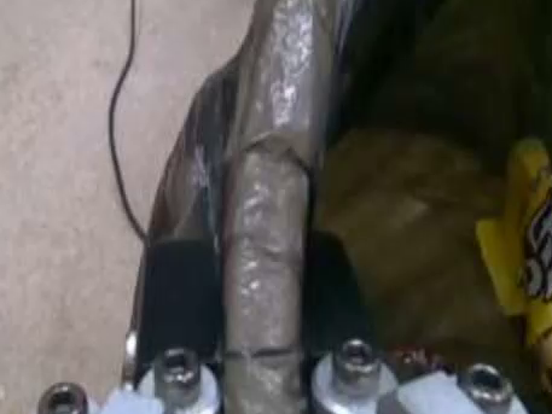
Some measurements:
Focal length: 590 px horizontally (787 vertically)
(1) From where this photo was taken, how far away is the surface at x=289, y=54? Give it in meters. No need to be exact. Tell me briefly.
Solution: The depth of the surface at x=289, y=54 is 0.12 m.
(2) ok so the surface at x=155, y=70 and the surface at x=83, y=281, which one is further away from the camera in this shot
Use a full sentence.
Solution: From the camera's viewpoint, the farther of the surface at x=155, y=70 and the surface at x=83, y=281 is the surface at x=155, y=70.
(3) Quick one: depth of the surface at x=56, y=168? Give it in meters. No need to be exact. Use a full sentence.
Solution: From the lens, the surface at x=56, y=168 is about 0.78 m away.
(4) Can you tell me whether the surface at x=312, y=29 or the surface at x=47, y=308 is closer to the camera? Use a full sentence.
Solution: When the surface at x=312, y=29 and the surface at x=47, y=308 are compared by distance to the camera, the closer is the surface at x=312, y=29.
